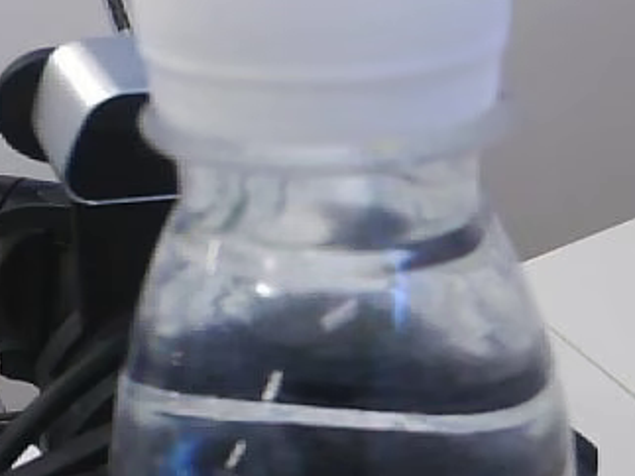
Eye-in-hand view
Q1. Between pixel (227, 360) and pixel (10, 394), what's closest to the camera?
A) pixel (227, 360)
B) pixel (10, 394)
A1. A

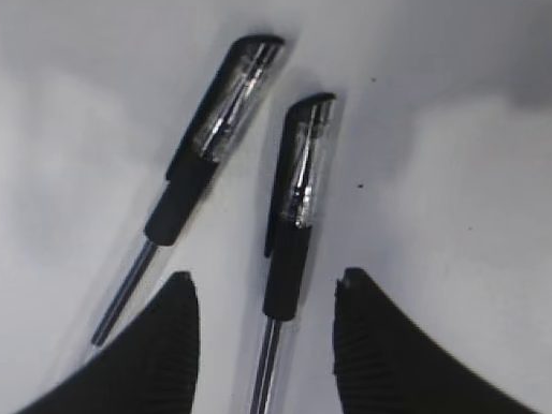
Q2. Between pixel (364, 198) and pixel (97, 359), what's closest to the camera?
A) pixel (364, 198)
B) pixel (97, 359)
A2. B

